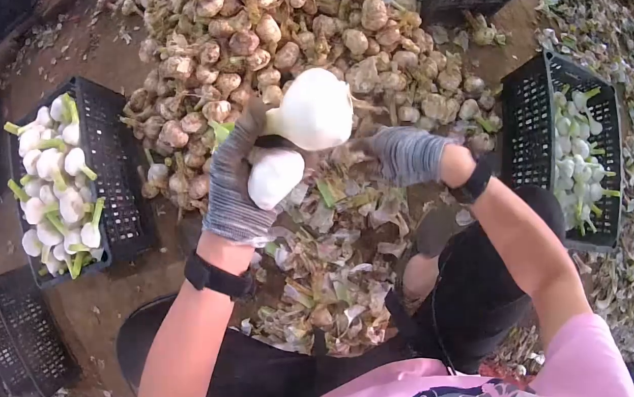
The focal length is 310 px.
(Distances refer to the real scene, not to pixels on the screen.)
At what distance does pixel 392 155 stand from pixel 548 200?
45.6 cm

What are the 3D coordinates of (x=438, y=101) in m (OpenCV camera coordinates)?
(0.277, -0.222, 0.651)

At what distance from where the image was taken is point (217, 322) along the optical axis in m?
0.27

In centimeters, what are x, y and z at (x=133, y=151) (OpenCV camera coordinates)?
(-47.4, -12.8, 70.5)

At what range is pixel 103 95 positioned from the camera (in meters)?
0.62

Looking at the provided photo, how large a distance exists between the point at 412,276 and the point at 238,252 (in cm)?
50.5

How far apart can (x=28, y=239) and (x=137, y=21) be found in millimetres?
698

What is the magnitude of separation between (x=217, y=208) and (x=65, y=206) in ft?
1.56

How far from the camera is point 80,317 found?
29.45 inches

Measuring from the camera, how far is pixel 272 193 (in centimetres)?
26.3

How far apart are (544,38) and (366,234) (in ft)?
2.90

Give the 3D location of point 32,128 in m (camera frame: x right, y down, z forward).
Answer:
(-0.681, -0.184, 0.506)

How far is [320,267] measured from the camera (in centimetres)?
71.7

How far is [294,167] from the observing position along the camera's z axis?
26.7cm

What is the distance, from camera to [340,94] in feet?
0.77

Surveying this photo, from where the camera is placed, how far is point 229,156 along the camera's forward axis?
25.5 centimetres

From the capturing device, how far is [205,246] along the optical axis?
27.3 centimetres
